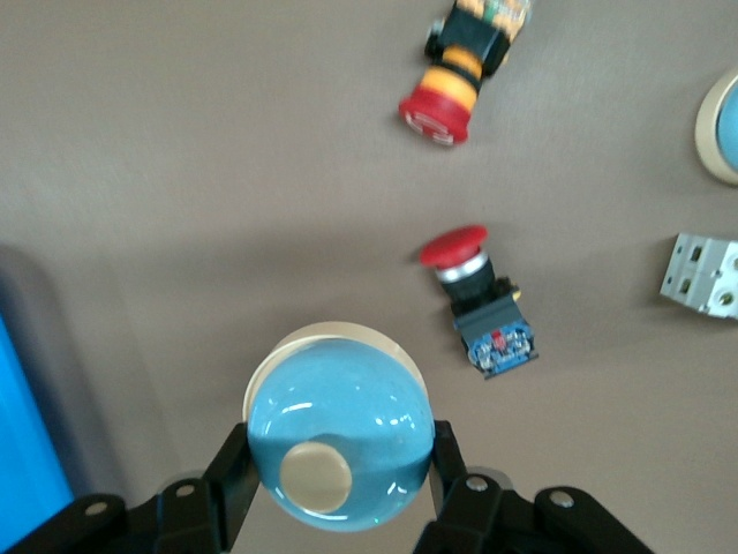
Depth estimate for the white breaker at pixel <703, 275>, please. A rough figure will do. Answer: 9 inches
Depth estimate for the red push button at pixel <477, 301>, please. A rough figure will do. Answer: 9 inches
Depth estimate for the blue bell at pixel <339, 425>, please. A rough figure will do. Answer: 5 inches
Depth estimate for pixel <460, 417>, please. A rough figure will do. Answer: 11 inches
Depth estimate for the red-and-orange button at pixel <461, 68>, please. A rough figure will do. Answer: 8 inches
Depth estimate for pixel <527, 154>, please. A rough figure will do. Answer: 10 inches
